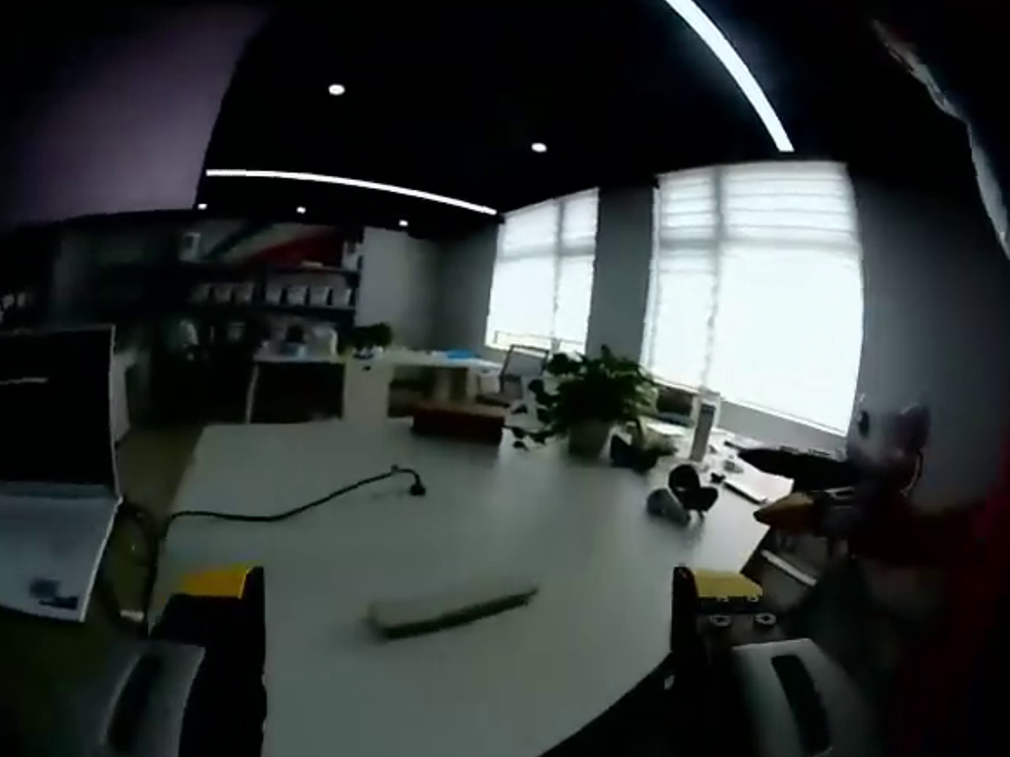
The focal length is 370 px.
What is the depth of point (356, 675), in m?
0.309
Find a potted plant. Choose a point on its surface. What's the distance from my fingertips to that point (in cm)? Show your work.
Where the fingertips would meet: pixel (476, 544), depth ≈ 12.4 cm
Potted plant: pixel (588, 395), depth ≈ 116.2 cm
Ahead = object depth - fingertip depth = 116.2 - 12.4 = 103.8 cm
Right of the fingertips ≈ 34.3 cm
Down from the fingertips ≈ -7.3 cm
Total distance = sqrt(ahead^2 + right^2 + down^2) = sqrt(103.8^2 + 34.3^2 + (-7.3)^2) = 109.6 cm
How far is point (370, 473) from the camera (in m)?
0.865
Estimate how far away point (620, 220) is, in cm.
295.3
